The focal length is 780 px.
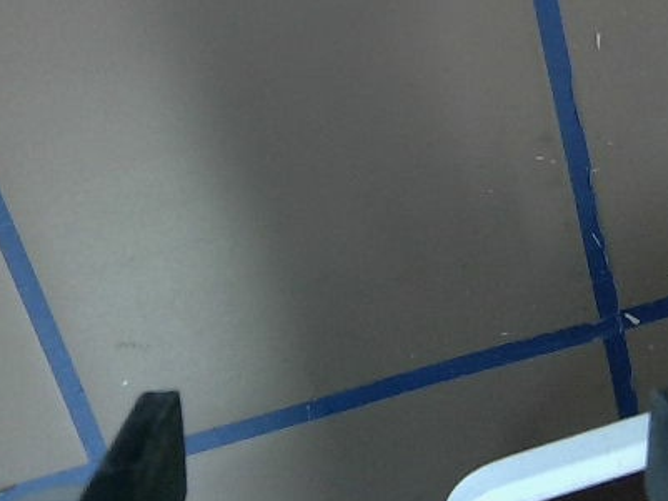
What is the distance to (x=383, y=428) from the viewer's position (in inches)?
14.21

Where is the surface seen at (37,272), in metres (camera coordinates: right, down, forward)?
(-0.126, 0.009, 0.337)

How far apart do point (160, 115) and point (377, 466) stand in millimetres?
187

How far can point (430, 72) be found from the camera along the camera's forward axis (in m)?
0.312

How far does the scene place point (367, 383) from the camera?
35.4 centimetres

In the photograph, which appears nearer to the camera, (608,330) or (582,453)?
(582,453)

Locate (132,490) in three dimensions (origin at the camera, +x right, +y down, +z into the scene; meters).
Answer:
(-0.029, 0.035, 0.116)

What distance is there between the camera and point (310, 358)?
13.79 inches

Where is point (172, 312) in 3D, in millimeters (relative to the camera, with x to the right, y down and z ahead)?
(-70, 27, 343)

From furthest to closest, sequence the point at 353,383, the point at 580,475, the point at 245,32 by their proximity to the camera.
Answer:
the point at 353,383
the point at 245,32
the point at 580,475

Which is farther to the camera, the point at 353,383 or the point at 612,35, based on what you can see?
the point at 353,383

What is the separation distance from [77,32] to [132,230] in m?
0.083

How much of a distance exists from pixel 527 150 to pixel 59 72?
0.193 m

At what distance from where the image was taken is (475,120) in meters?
0.318

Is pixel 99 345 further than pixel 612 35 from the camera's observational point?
Yes

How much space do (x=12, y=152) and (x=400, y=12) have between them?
168 mm

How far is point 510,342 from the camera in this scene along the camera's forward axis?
34.8cm

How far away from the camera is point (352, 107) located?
0.316 metres

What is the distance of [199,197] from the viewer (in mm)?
327

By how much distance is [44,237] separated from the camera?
33.2cm

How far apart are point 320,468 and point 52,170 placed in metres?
0.179

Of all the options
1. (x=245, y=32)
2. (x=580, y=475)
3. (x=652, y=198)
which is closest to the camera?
(x=580, y=475)

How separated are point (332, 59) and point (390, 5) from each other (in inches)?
1.23
